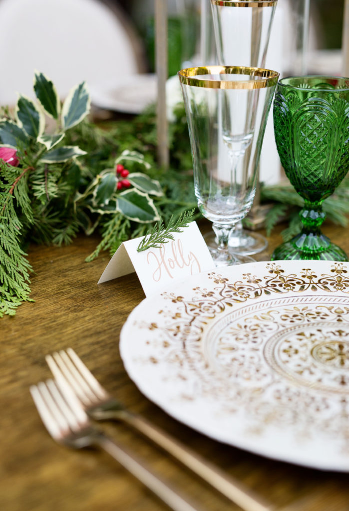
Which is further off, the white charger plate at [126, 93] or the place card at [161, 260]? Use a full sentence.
Between the white charger plate at [126, 93] and the place card at [161, 260], the object deeper in the scene is the white charger plate.
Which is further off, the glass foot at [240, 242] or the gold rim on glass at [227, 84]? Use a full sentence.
Between the glass foot at [240, 242] and the gold rim on glass at [227, 84], the object deeper in the scene is the glass foot.
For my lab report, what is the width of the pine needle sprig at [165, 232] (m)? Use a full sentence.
The breadth of the pine needle sprig at [165, 232] is about 0.02 m.
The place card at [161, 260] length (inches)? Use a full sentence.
A ruler laid along the place card at [161, 260] would read about 3 in.
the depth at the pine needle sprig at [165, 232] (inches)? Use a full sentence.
The pine needle sprig at [165, 232] sits 26 in from the camera.
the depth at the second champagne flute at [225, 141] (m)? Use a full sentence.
Along the camera's viewing axis, the second champagne flute at [225, 141] is 0.67 m out.
